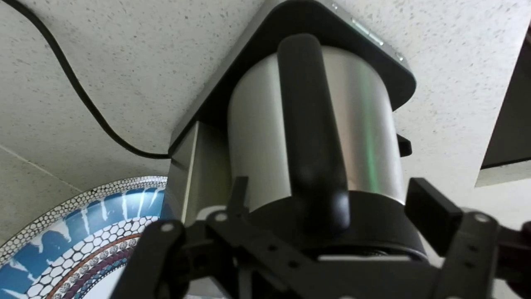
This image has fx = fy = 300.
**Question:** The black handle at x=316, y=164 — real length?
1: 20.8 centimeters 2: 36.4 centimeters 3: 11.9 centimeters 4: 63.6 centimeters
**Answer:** 3

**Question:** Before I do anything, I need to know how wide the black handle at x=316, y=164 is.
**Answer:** 2.7 centimeters

